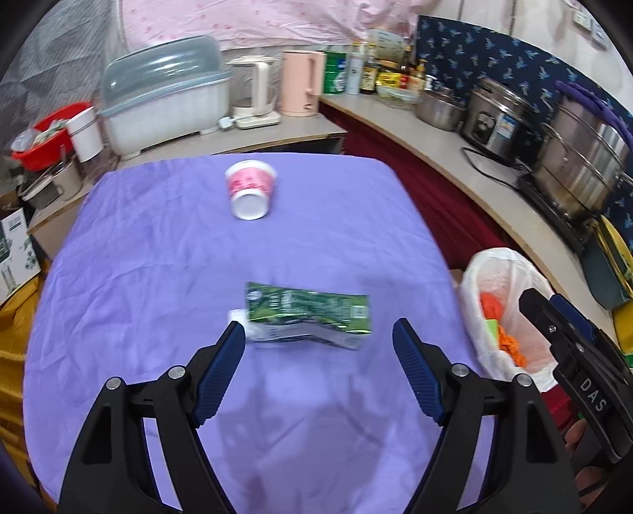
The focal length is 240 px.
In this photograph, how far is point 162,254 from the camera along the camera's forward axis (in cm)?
29.0

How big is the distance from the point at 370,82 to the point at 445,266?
897 mm

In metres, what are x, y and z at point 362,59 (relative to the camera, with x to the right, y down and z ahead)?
(0.178, -0.786, 0.726)

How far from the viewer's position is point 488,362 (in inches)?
8.88

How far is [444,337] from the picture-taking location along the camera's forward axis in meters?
0.267

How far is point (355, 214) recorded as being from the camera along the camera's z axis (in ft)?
1.276

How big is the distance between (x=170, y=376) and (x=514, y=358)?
491 mm

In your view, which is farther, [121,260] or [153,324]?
[121,260]

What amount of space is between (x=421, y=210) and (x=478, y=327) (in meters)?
0.494

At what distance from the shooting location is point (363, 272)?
1.039ft

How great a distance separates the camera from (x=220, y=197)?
0.376 metres

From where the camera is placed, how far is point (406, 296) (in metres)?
0.301

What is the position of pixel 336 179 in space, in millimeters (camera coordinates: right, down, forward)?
(37, -148, 449)

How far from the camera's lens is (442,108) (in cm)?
63.9

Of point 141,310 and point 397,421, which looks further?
point 141,310

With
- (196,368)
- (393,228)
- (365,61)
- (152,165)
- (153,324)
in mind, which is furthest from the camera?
(365,61)

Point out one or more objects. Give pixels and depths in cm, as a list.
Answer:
- purple cloth [158, 277]: 26.7 cm
- green wrapper [308, 314]: 21.0 cm
- bin [494, 277]: 38.3 cm
- pink paper cup [251, 189]: 32.2 cm

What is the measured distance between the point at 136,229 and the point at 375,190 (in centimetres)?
42.8
